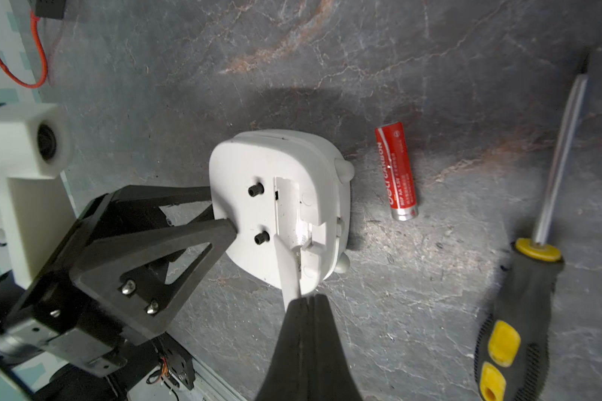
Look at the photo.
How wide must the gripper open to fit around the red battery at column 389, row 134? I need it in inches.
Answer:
0.5 in
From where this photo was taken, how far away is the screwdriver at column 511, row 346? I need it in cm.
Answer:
11.1 cm
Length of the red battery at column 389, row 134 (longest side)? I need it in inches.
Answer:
1.8 in
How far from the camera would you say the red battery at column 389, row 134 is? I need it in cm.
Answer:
12.4 cm
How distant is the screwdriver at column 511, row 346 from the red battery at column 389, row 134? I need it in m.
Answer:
0.104 m
